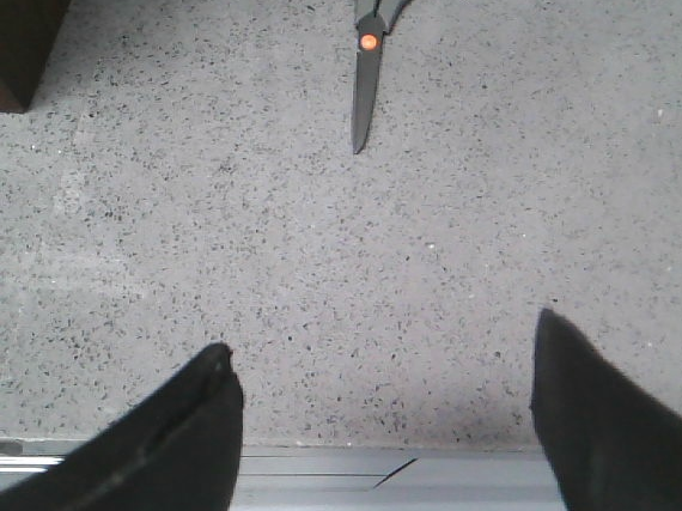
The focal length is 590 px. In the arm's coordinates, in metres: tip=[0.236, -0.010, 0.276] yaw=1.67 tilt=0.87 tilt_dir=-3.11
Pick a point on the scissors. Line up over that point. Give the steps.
Scissors: pixel (377, 32)
Spot straight below the gripper: (364, 477)
Offset right in the image ≈ 0.009 m
Offset up in the image ≈ 0.258 m
Image right, in the arm's axes = (cos(yaw), sin(yaw)) = (cos(1.67), sin(1.67)) = (-0.099, 0.995)
Image up, in the arm's axes = (-sin(yaw), cos(yaw)) = (-0.995, -0.099)
Move = offset right × image right + offset up × image up = 0.009 × (-0.099, 0.995) + 0.258 × (-0.995, -0.099) = (-0.258, -0.017) m
Goal = tip + move = (0.236, -0.010) + (-0.258, -0.017) = (-0.022, -0.027) m
Length of the move = √((-0.258)² + (-0.017)²) = 0.259 m
Lined up already (within 0.02 m)? 0.259 ≥ 0.02, so no
